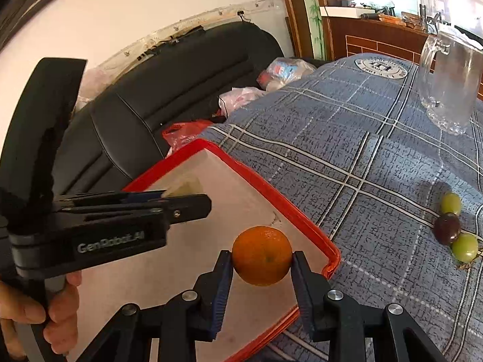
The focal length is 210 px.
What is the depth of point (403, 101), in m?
0.255
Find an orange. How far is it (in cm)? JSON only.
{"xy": [261, 250], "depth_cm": 10.9}
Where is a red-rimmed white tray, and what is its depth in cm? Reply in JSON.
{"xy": [244, 201], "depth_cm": 19.4}
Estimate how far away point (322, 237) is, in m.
0.133
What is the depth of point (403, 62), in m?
0.334
